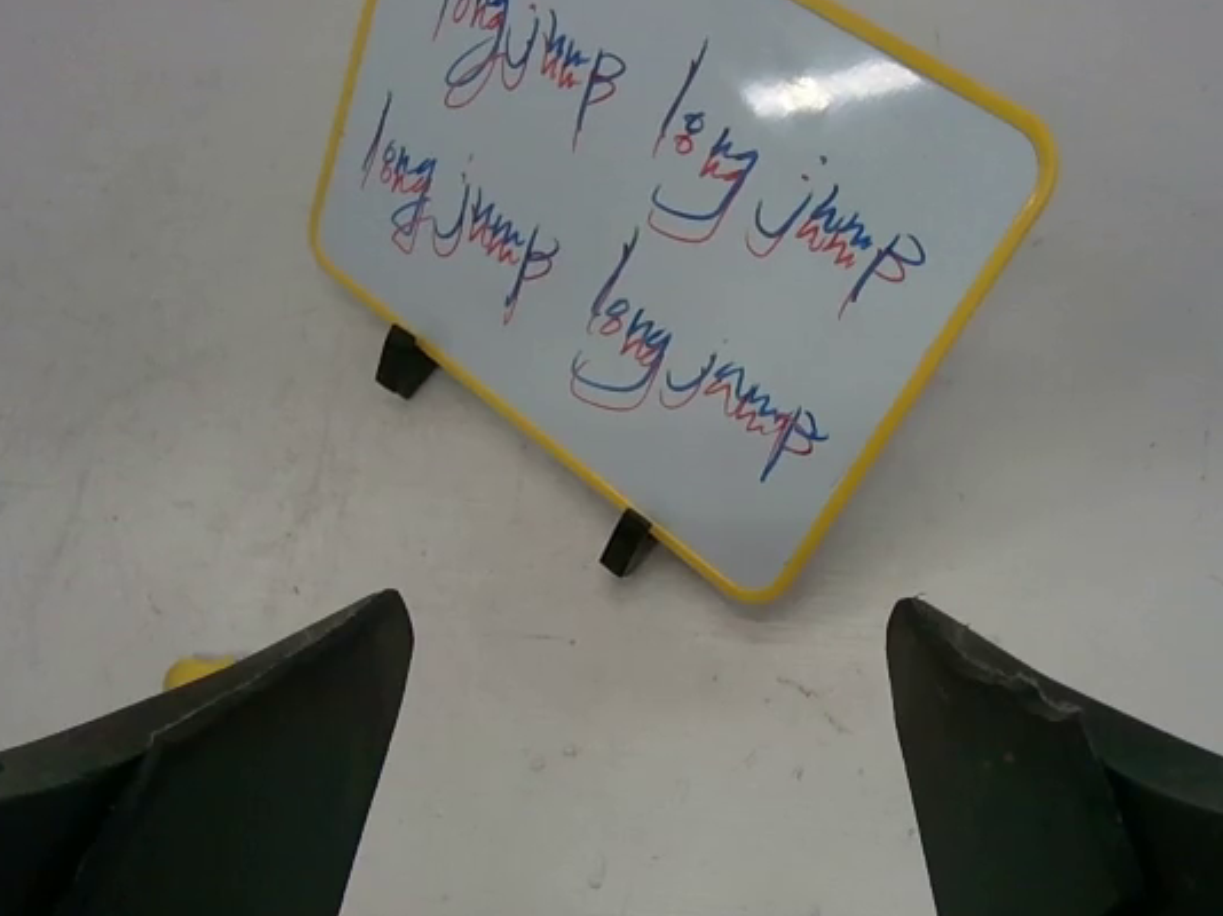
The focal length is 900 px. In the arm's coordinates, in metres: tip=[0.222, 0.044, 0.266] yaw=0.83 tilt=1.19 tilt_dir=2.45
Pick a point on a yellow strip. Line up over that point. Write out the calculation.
Yellow strip: at (898, 51)
Spot straight below the gripper: (741, 726)
Gap right in the picture ≈ 0.064 m
Gap up in the picture ≈ 0.205 m
Picture right, in the arm's axes = (cos(yaw), sin(yaw)) = (cos(0.83), sin(0.83)) = (0.675, 0.738)
Picture up, in the arm's axes = (-sin(yaw), cos(yaw)) = (-0.738, 0.675)
Move = gap right × picture right + gap up × picture up = 0.064 × (0.675, 0.738) + 0.205 × (-0.738, 0.675) = (-0.108, 0.186) m
New position = tip + move = (0.222, 0.044) + (-0.108, 0.186) = (0.114, 0.230) m
Distance to move = √((-0.108)² + 0.186²) = 0.215 m
Lined up already (within 0.02 m)? 0.215 ≥ 0.02, so no
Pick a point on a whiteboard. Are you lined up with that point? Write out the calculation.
Whiteboard: at (695, 218)
Spot straight below the gripper: (741, 726)
Gap right in the picture ≈ -0.009 m
Gap up in the picture ≈ 0.182 m
Picture right, in the arm's axes = (cos(yaw), sin(yaw)) = (cos(0.83), sin(0.83)) = (0.675, 0.738)
Picture up, in the arm's axes = (-sin(yaw), cos(yaw)) = (-0.738, 0.675)
Move = gap right × picture right + gap up × picture up = -0.009 × (0.675, 0.738) + 0.182 × (-0.738, 0.675) = (-0.140, 0.116) m
New position = tip + move = (0.222, 0.044) + (-0.140, 0.116) = (0.082, 0.160) m
Distance to move = √((-0.140)² + 0.116²) = 0.182 m
Lined up (within 0.02 m)? 0.182 ≥ 0.02, so no
